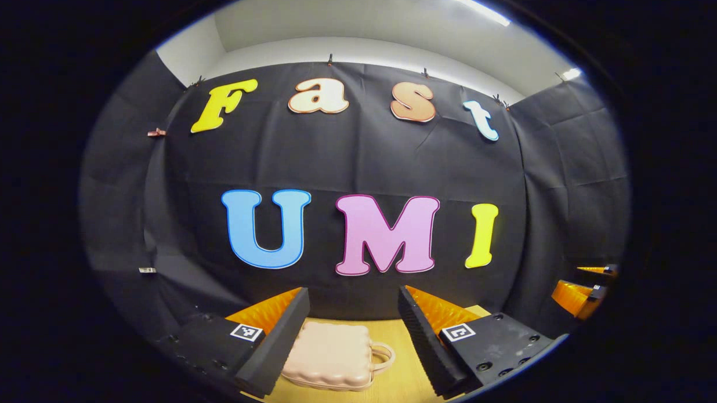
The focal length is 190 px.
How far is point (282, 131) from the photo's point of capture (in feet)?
1.992

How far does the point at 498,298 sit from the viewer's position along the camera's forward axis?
0.647 meters

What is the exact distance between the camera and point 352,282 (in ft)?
1.956

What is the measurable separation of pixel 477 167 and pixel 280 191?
0.762 metres

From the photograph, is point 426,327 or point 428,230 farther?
point 428,230

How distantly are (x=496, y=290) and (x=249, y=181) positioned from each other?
1.236 metres

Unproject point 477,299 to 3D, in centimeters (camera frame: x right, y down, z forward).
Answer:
(57.3, 53.1, 64.3)

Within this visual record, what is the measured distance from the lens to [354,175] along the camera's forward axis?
61.5 centimetres

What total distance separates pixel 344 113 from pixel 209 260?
33.95 inches

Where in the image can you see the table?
[402,369]

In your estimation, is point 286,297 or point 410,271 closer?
point 286,297

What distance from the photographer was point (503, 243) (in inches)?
25.36

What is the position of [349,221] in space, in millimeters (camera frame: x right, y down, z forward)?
(-29, 74, 601)

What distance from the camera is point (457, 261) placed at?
62.5 cm

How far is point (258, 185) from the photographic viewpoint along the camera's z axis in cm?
58.6

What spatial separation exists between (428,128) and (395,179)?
0.943 feet

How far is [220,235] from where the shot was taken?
1.844ft

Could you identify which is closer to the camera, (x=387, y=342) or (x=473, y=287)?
(x=387, y=342)
